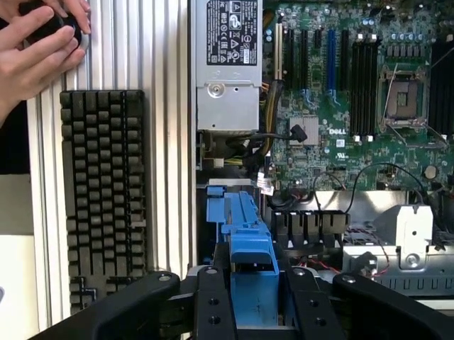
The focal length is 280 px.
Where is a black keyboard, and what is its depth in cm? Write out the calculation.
Pixel: (101, 129)
Edge pixels: (65, 202), (144, 199)
Size in pixels = sqrt((144 - 65)^2 + (202 - 199)^2) = 79 px
Actual size: about 11.9 cm
Distance = focal length * actual size / size in pixels = 280 * 11.9 / 79 = 42.2 cm
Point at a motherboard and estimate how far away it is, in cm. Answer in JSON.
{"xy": [364, 67], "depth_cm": 42.6}
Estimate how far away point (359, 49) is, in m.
0.422
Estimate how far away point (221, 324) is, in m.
0.075
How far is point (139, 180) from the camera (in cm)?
41.7
